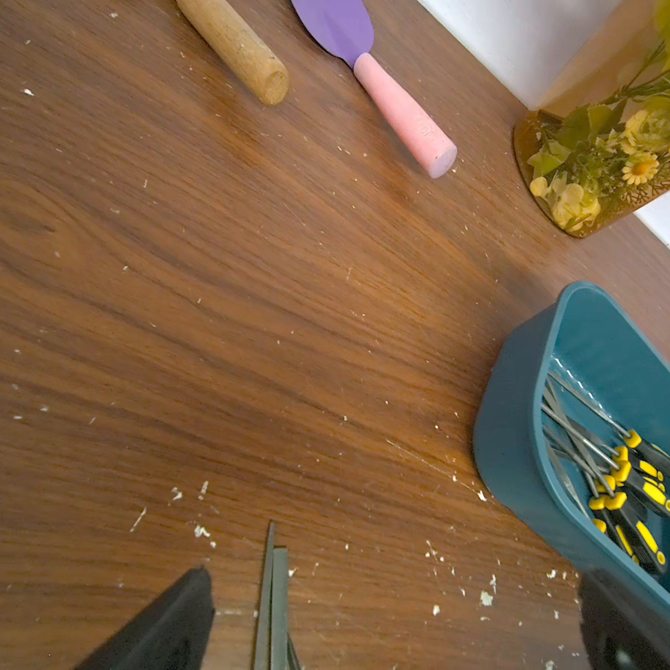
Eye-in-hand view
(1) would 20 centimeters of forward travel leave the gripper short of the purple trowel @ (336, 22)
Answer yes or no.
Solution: yes
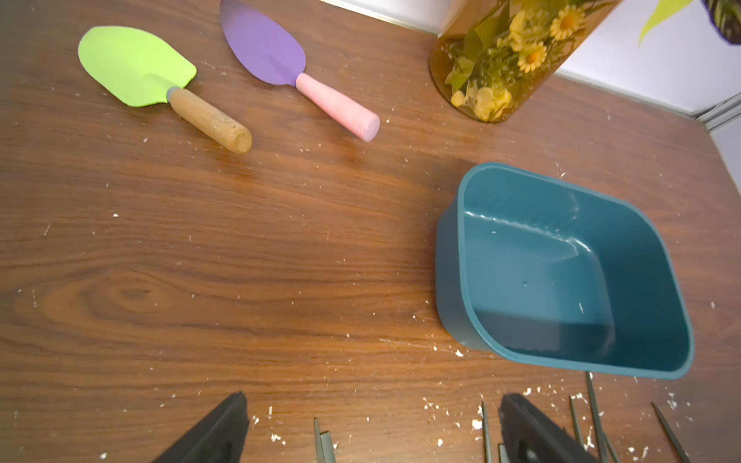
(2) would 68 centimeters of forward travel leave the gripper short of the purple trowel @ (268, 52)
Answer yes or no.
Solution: no
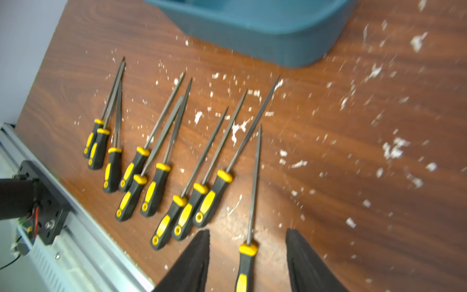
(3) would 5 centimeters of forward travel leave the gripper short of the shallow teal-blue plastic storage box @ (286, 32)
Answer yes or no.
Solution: yes
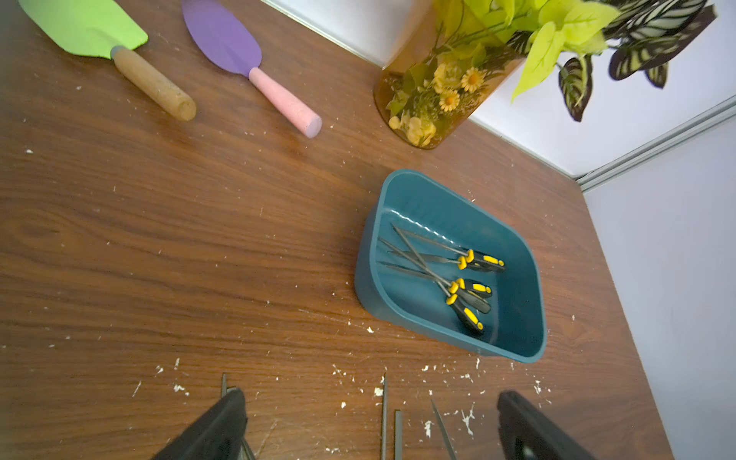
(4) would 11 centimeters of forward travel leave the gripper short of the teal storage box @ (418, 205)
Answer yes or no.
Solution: yes
